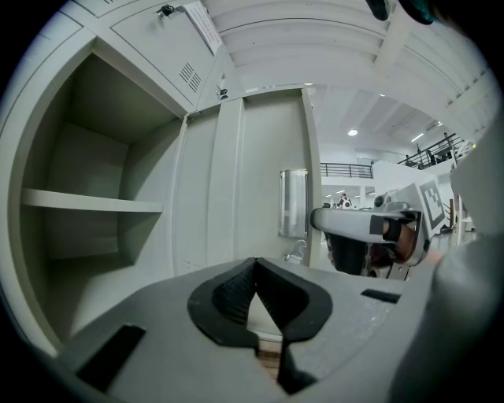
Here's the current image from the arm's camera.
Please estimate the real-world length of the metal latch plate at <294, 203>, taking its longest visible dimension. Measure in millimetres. Estimated 87 millimetres.
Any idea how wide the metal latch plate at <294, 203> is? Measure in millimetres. Just about 33 millimetres.
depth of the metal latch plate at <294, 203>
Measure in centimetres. Roughly 14.4 centimetres.
